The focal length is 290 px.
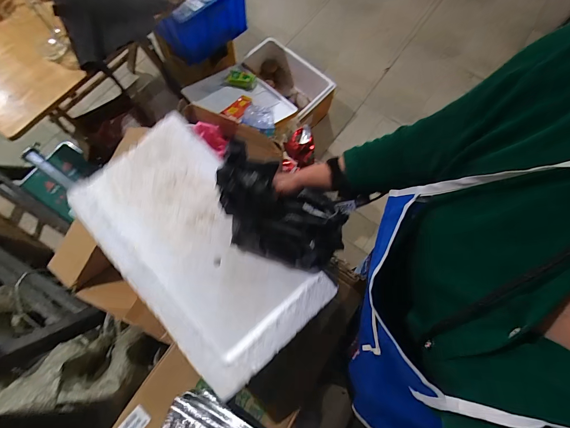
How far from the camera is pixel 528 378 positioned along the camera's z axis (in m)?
0.200

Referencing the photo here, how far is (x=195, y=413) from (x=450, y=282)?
0.529 meters

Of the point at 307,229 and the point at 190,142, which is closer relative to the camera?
the point at 307,229

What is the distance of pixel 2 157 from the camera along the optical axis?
1.684 m

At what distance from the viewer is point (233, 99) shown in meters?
1.318

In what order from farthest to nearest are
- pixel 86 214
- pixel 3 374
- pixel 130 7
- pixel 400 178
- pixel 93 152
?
1. pixel 93 152
2. pixel 130 7
3. pixel 3 374
4. pixel 86 214
5. pixel 400 178

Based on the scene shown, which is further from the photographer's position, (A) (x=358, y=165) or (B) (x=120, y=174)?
(B) (x=120, y=174)

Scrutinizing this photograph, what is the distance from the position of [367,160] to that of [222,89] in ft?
3.350

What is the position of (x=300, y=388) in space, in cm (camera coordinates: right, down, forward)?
(4.8, 54.0, 90.4)

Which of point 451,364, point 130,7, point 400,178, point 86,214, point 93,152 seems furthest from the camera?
point 93,152

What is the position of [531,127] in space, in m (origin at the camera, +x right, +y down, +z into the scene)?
(0.180, -0.063, 0.214)

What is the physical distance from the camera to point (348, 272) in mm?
698

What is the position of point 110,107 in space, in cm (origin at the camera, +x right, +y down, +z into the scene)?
(-77.8, -47.7, 130.5)

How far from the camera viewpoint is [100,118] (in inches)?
51.04

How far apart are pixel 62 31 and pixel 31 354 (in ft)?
2.771

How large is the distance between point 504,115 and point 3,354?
93.1 cm

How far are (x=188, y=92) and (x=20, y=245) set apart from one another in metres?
0.960

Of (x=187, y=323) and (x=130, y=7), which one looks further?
(x=130, y=7)

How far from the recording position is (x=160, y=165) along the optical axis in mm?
612

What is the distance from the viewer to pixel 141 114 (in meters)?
1.380

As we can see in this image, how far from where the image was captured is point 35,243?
1.330m

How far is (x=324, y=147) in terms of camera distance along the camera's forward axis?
5.400ft

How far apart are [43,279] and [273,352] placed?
75.0 cm
